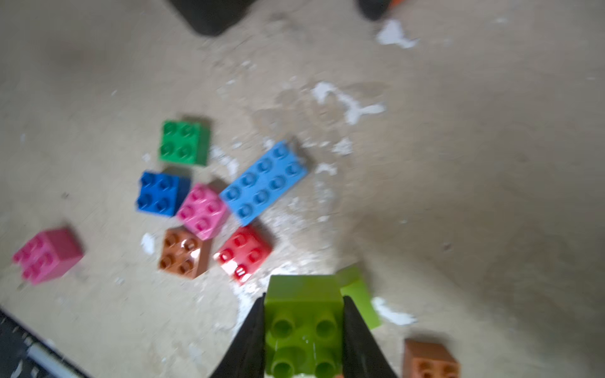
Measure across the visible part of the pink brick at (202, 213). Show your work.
True size ≈ 3.5 cm
Edges: (190, 231), (218, 193)
Size in pixels = √((218 - 190)² + (231 - 193)²) = 47 px
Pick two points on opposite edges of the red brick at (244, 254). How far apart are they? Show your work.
True size ≈ 3.2 cm
Edges: (227, 239), (259, 267)
Size in pixels = √((259 - 227)² + (267 - 239)²) = 43 px
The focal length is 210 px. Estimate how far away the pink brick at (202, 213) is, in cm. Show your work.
Distance = focal length × true size / size in pixels = 210 × 3.5 / 47 = 15.6 cm
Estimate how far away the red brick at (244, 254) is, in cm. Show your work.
Distance = focal length × true size / size in pixels = 210 × 3.2 / 43 = 15.6 cm
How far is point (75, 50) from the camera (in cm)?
20.6
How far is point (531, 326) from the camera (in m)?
0.163
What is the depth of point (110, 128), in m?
0.200
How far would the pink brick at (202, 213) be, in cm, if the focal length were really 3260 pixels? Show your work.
Distance = focal length × true size / size in pixels = 3260 × 3.5 / 47 = 242.8 cm
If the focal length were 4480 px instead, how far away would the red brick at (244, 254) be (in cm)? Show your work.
Distance = focal length × true size / size in pixels = 4480 × 3.2 / 43 = 333.4 cm
